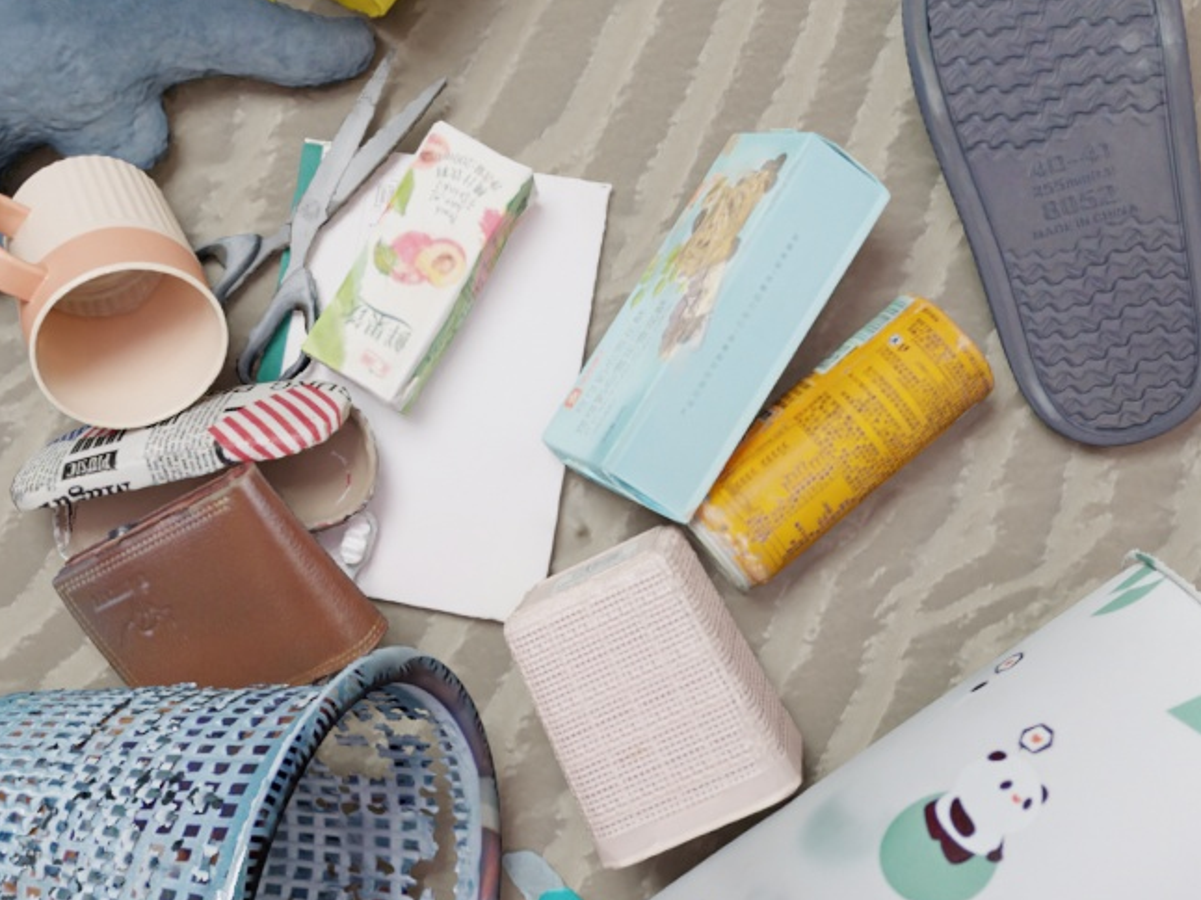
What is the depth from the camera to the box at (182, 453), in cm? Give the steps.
Edges: (11, 495), (374, 442)
True size across the line of sight ~ 16.3 cm
Size in the image = sqrt((374 - 11)**2 + (495 - 442)**2) = 367 px
Focal length ~ 1710 px
Depth = focal length * true size / size in the image = 1710 * 16.3 / 367 = 75.9 cm
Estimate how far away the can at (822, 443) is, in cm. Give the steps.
Edges: (704, 552), (963, 332)
True size across the line of sight ~ 15.0 cm
Size in the image = sqrt((963 - 704)**2 + (552 - 332)**2) = 340 px
Depth = focal length * true size / size in the image = 1710 * 15.0 / 340 = 75.4 cm
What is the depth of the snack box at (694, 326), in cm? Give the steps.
Edges: (830, 140), (607, 489)
True size across the line of sight ~ 18.2 cm
Size in the image = sqrt((830 - 607)**2 + (489 - 140)**2) = 414 px
Depth = focal length * true size / size in the image = 1710 * 18.2 / 414 = 75.2 cm
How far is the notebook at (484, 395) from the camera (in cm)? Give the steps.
Edges: (547, 173), (477, 620)
True size across the line of sight ~ 21.1 cm
Size in the image = sqrt((547 - 477)**2 + (620 - 173)**2) = 452 px
Depth = focal length * true size / size in the image = 1710 * 21.1 / 452 = 79.8 cm
